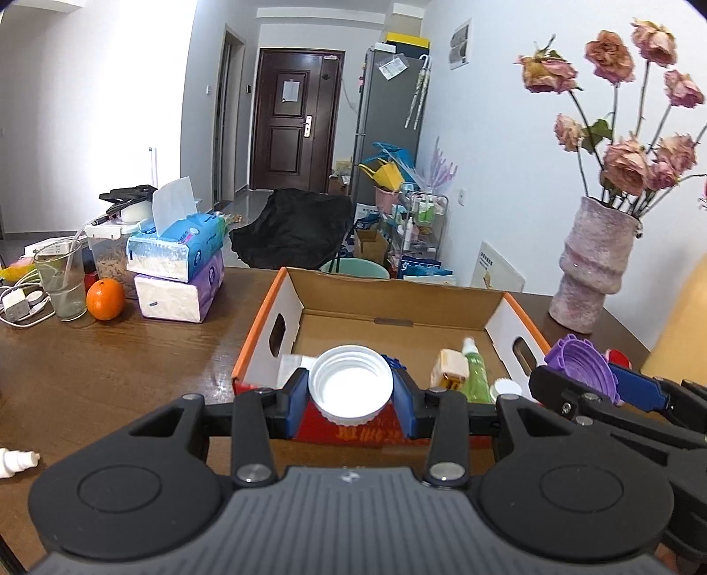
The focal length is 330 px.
The real-world distance between pixel (432, 275) and pixel (449, 206) is approximately forty-nine centimetres.
The real-world distance between pixel (264, 55) and pixel (308, 107) is approximately one hundred one centimetres.
The real-world distance between pixel (274, 150) and pixel (216, 195) is approximately one hundred thirty-two centimetres.
The estimated depth of pixel (274, 150) from the camera is four hundred twenty-two centimetres.
Pixel (216, 195) lies at roughly three hundred thirty-six centimetres from the camera.
Pixel (308, 107) is at a depth of three hundred ninety-six centimetres.
